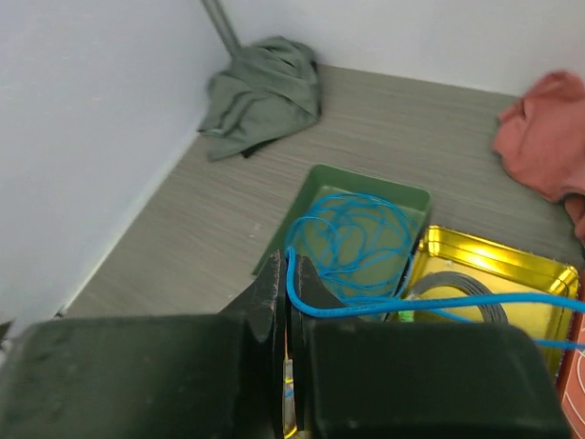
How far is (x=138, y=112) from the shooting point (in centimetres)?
70.8

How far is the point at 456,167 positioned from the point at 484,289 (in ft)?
0.639

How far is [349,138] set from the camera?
0.638 m

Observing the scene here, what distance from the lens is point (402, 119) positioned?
2.041 feet

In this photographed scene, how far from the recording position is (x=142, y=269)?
63.9 cm

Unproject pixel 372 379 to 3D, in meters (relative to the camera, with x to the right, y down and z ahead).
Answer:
(0.007, 0.013, 0.031)

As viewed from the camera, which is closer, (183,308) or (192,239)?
(183,308)

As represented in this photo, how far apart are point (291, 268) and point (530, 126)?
0.516 m

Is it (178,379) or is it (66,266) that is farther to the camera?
(66,266)

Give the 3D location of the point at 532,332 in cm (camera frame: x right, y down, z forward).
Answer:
(27.5, 13.0, 42.0)

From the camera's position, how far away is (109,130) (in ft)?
2.215

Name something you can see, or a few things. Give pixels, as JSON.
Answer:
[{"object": "blue cable", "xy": [422, 302]}]

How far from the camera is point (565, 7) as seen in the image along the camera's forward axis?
1.449ft

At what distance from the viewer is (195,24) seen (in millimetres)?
740

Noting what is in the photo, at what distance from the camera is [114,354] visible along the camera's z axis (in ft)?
0.107

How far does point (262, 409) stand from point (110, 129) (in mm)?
722

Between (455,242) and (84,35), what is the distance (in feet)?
2.085

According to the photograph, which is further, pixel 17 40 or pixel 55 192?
pixel 55 192
